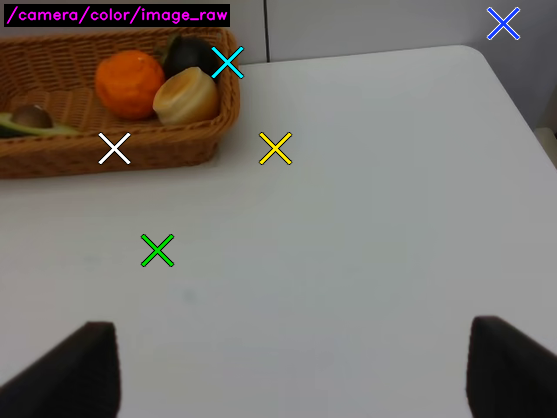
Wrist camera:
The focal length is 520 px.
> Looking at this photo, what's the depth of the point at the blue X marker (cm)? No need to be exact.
63 cm
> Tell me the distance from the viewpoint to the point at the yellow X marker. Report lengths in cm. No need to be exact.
54 cm
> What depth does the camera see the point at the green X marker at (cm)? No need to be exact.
46 cm
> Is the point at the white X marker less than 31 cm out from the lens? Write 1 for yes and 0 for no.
0
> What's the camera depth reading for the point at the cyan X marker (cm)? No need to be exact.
55 cm
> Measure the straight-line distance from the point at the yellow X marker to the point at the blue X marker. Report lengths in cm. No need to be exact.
32 cm
